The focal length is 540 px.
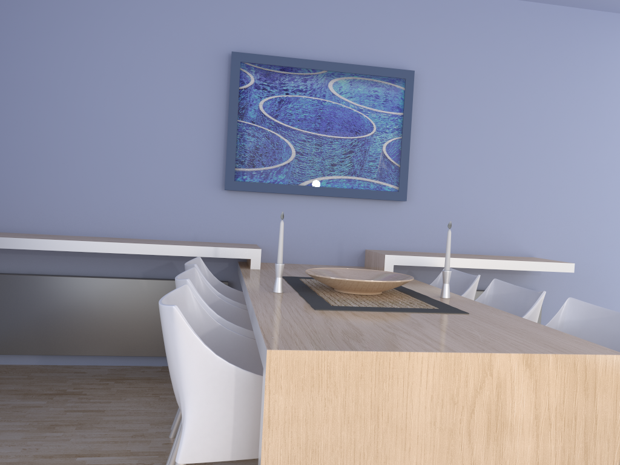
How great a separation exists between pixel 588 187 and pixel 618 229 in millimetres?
412

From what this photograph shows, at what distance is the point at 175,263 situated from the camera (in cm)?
356

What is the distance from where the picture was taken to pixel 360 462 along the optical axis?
54.1 inches

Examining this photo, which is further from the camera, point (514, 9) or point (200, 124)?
point (514, 9)

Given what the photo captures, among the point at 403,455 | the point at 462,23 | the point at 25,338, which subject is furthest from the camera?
the point at 462,23

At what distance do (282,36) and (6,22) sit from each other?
1.73 meters

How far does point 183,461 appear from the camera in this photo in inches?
57.2

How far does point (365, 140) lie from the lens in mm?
3669

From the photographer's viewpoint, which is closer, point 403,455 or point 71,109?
point 403,455

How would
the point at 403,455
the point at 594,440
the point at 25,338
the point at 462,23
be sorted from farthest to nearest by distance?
the point at 462,23, the point at 25,338, the point at 594,440, the point at 403,455

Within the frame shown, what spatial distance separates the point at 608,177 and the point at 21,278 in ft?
13.7

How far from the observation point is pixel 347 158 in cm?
365

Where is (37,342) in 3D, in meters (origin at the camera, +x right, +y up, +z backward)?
(-1.71, -0.69, -3.37)

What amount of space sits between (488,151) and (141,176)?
8.00ft

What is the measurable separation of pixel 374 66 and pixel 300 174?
929 millimetres

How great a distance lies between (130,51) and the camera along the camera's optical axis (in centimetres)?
346

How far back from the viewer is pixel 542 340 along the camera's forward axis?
1.62 metres

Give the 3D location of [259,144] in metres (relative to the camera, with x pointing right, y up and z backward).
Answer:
(-0.33, 0.58, -3.55)

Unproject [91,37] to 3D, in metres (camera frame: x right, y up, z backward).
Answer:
(-1.39, 1.24, -3.42)

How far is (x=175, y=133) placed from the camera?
3531mm

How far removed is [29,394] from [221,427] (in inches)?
77.4

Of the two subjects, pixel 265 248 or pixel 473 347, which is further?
pixel 265 248

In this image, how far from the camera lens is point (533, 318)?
2.27 m
